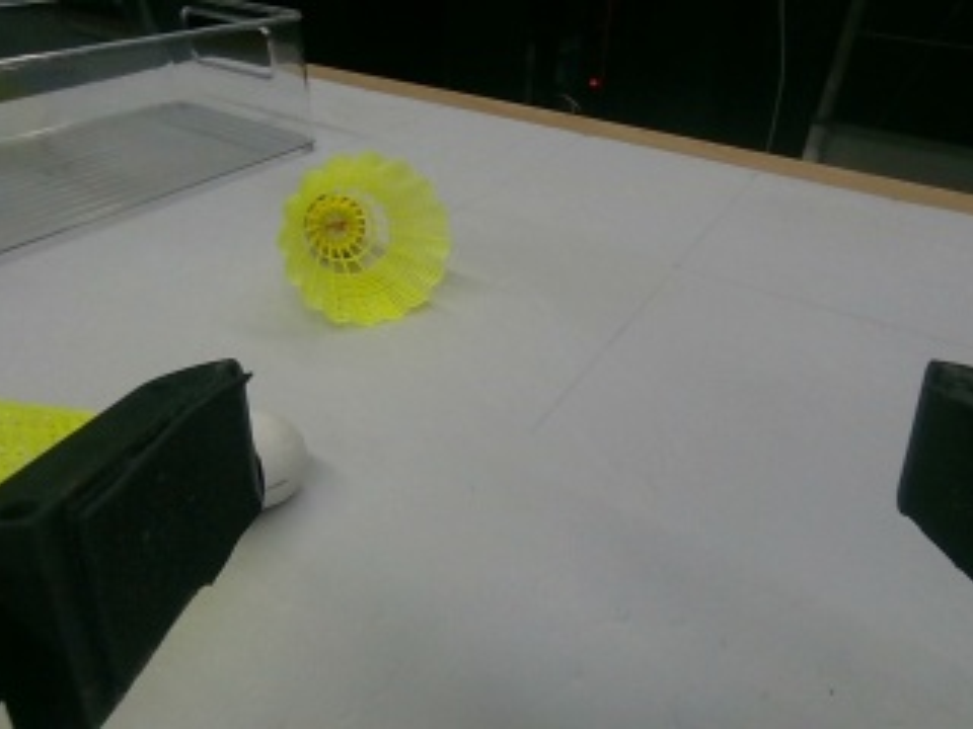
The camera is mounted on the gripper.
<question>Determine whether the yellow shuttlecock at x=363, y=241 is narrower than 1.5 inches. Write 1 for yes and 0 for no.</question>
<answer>0</answer>
